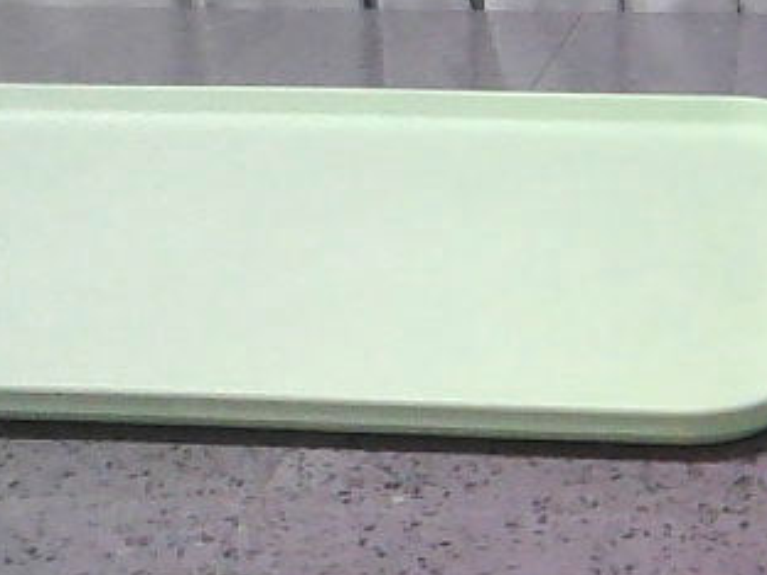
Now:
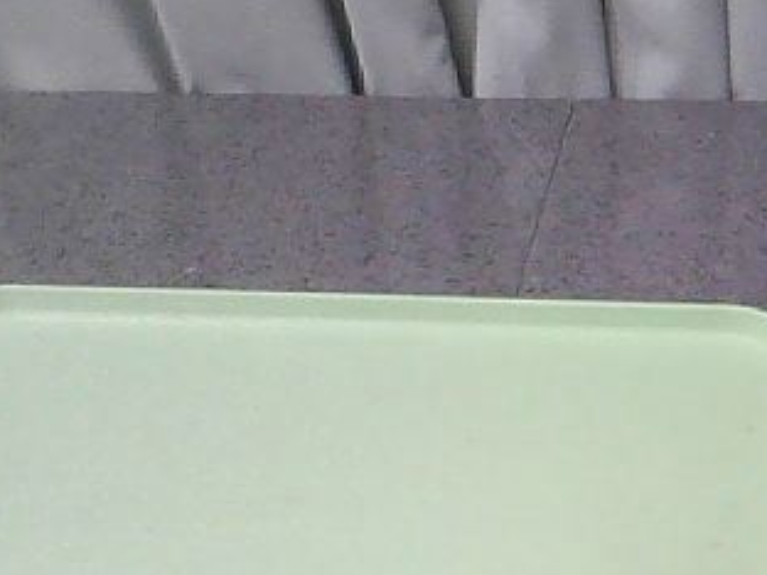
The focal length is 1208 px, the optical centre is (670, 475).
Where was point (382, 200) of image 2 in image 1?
[386, 63]
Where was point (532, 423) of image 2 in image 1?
[526, 176]
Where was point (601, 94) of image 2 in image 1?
[609, 8]
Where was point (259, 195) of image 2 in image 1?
[263, 60]
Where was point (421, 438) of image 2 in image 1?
[409, 181]
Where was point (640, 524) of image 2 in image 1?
[636, 236]
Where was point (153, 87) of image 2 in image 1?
[169, 2]
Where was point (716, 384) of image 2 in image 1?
[720, 157]
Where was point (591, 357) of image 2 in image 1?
[591, 141]
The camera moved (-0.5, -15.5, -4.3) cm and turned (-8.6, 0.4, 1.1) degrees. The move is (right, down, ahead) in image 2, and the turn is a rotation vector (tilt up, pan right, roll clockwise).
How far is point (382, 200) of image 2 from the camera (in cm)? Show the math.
In image 1: (386, 63)
Lens distortion: small
With the camera's turn undone = (386, 63) rotated by (8.6, -0.4, -1.1) degrees = (348, -147)
Parallax in y = -147 - 200 = -347 px
Pixels from centre = -147 - 475 = -622 px
Depth = (focal length · move down - pixels from centre · move ahead) / parallax = (1208 · (-15.5) - (-622) · (-4.3)) / (-347) = (-18724 - 2674.6) / (-347) = -21398.6 / (-347) = 61.7 cm
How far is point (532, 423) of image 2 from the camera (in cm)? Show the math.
In image 1: (526, 176)
Lens distortion: small
With the camera's turn undone = (526, 176) rotated by (8.6, -0.4, -1.1) degrees = (502, -23)
Parallax in y = -23 - 423 = -446 px
Pixels from centre = -23 - 475 = -498 px
Depth = (focal length · move down - pixels from centre · move ahead) / parallax = (1208 · (-15.5) - (-498) · (-4.3)) / (-446) = (-18724 - 2141.4) / (-446) = -20865.4 / (-446) = 46.8 cm
